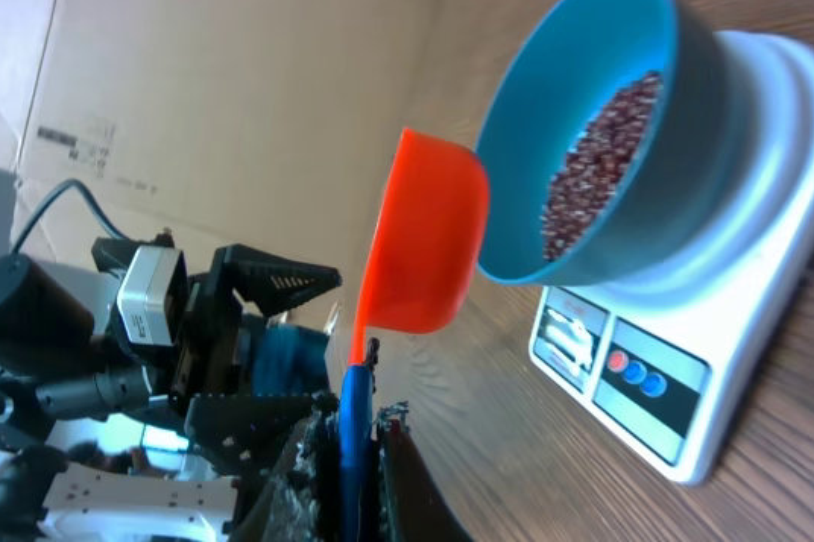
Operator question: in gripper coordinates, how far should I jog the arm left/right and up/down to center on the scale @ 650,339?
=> 15.1 cm right / 7.4 cm down.
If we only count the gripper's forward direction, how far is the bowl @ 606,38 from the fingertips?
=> Around 24.2 cm.
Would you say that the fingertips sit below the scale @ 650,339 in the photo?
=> Yes.
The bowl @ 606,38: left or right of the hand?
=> Right.
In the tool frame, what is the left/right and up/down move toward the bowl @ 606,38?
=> 13.7 cm right / 7.3 cm up.
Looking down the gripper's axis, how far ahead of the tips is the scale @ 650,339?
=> Around 15.3 cm.
